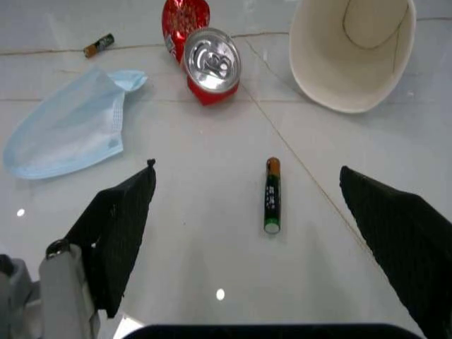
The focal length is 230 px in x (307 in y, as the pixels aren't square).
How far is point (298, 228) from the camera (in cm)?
14.1
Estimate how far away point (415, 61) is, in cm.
23.8
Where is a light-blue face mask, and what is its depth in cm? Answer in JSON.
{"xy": [71, 133], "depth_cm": 21.1}
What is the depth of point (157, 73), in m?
0.264
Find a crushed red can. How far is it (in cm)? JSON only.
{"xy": [212, 61], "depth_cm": 20.8}
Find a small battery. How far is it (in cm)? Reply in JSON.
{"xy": [272, 215], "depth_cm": 13.8}
